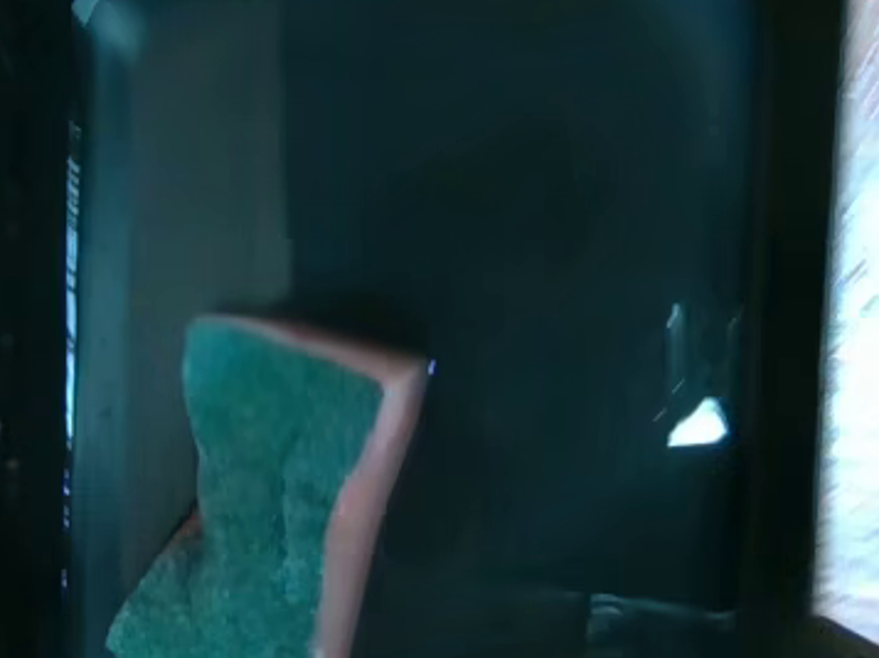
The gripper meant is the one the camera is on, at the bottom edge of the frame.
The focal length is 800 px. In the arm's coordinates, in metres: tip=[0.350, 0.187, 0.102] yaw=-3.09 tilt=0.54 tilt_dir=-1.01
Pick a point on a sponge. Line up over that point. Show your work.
Sponge: pixel (235, 622)
Spot straight below the gripper: (503, 513)
Offset right in the picture ≈ -0.058 m
Offset up in the picture ≈ -0.024 m
Picture right, in the arm's axes = (cos(yaw), sin(yaw)) = (cos(-3.09), sin(-3.09)) = (-0.999, -0.052)
Picture up, in the arm's axes = (-sin(yaw), cos(yaw)) = (0.052, -0.999)
Move = offset right × picture right + offset up × picture up = -0.058 × (-0.999, -0.052) + (-0.024) × (0.052, -0.999) = (0.057, 0.027) m
New position = tip + move = (0.350, 0.187) + (0.057, 0.027) = (0.407, 0.214) m
Length of the move = √(0.057² + 0.027²) = 0.063 m
Lined up already (within 0.02 m)? 0.063 ≥ 0.02, so no
